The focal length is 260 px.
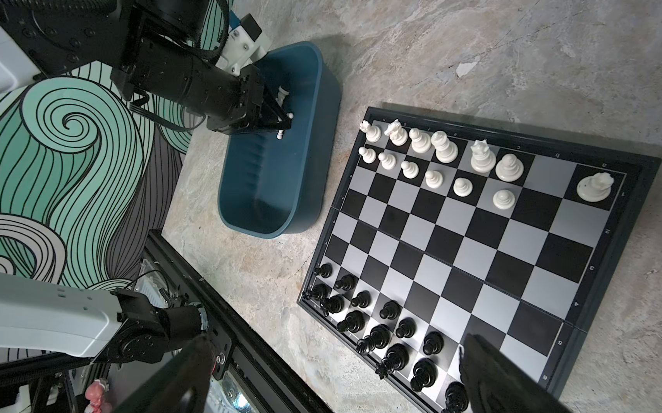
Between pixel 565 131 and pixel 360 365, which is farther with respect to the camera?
pixel 360 365

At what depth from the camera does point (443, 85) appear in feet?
0.953

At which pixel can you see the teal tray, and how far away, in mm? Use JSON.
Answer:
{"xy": [271, 197], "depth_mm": 421}

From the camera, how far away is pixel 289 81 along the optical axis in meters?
0.427

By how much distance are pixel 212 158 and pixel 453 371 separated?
527 millimetres

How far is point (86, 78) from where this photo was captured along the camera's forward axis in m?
0.506

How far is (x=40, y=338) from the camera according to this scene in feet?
0.957

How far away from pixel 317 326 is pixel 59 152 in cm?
58.1

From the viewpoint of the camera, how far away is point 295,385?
13.91 inches

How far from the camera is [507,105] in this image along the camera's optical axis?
0.252 metres

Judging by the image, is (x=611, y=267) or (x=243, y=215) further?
(x=243, y=215)

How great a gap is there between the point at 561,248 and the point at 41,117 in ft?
2.544

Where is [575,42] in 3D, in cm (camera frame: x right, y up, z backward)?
(22.0, 13.9, -22.6)

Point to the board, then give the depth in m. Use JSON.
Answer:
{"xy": [456, 254], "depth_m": 0.240}

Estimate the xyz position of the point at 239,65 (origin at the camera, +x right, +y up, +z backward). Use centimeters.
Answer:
(-12.3, 17.9, -35.3)

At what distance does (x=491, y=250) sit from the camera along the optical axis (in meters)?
0.225

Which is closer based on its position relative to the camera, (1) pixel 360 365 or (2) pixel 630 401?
(2) pixel 630 401

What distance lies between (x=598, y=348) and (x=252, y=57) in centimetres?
46.8

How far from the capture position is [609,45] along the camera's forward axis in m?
0.213
